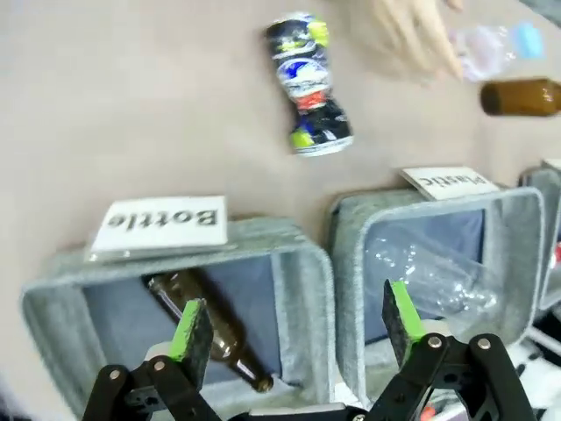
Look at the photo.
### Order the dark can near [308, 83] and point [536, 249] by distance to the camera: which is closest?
It's the dark can near [308, 83].

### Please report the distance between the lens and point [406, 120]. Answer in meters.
Looks like 0.342 meters.

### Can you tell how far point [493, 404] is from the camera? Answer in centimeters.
Roughly 6.8 centimeters.

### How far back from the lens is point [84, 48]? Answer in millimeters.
Its depth is about 238 millimeters.

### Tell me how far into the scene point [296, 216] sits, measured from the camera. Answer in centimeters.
Depth: 33.3 centimeters.

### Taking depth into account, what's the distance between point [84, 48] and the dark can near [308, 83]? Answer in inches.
Approximately 8.8 inches.

